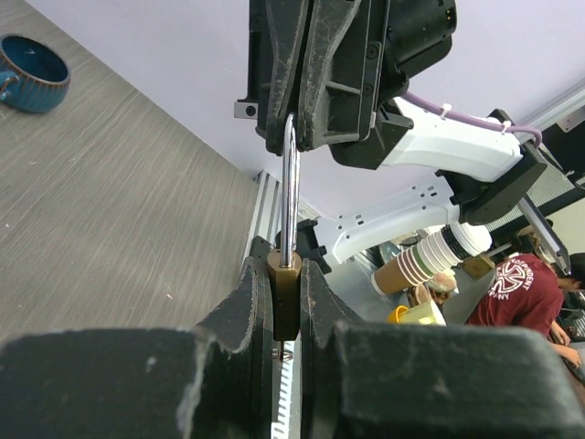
Q1. Estimate the camera's range to the small brass padlock seen at x=286, y=294. Give it in cm.
A1. About 12.2 centimetres

Q2. The small brass padlock seen at x=286, y=294 and the spot at pixel x=566, y=174: distance? Give it in cm.
A2. About 90.3 centimetres

Q3. The spot at pixel x=312, y=212 vs the spot at pixel x=67, y=108: is the first one nearer the camera? Write 1 for yes and 0 for no.
A3. 0

